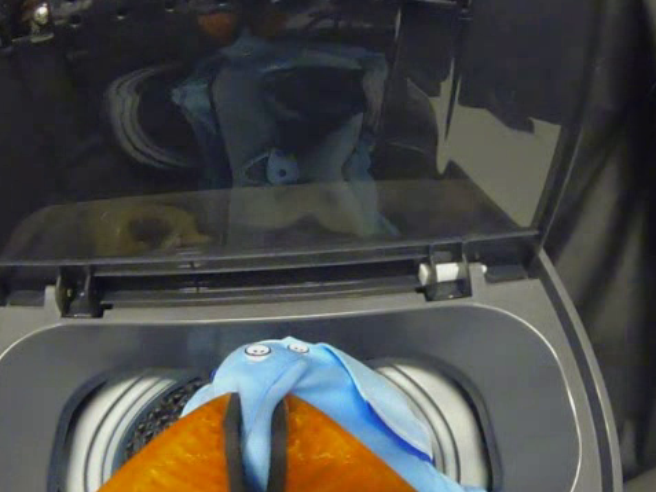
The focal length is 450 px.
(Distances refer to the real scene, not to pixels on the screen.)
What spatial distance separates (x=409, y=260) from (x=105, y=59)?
7.86 inches

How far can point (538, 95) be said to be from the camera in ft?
0.640

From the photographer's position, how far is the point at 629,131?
2.349 feet

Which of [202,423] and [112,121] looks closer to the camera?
[202,423]

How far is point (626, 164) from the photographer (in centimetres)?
73.6

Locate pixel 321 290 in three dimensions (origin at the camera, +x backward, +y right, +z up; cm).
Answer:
(-26.2, -0.4, -3.0)

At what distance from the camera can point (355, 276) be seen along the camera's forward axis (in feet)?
0.874

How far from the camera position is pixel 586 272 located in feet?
2.713

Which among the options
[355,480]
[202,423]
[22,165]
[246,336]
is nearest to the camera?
[355,480]

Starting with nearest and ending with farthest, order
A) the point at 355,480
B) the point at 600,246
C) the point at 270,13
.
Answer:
the point at 355,480
the point at 270,13
the point at 600,246

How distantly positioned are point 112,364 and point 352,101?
0.785 feet

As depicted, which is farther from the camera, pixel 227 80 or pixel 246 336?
pixel 246 336

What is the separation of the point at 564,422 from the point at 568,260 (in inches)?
31.46

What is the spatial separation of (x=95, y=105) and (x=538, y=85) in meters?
0.211

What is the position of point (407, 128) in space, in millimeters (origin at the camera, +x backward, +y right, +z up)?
(-204, 39, 63)

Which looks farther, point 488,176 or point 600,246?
point 600,246

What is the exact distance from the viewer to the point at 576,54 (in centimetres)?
17.8

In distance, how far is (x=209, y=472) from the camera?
0.309ft

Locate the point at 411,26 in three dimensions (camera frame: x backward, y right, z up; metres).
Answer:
(-0.165, 0.038, 0.103)

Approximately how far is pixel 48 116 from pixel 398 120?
16.8 centimetres

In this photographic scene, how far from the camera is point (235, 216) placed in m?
0.240

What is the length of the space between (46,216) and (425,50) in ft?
0.745

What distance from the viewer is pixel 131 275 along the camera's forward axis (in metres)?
0.255
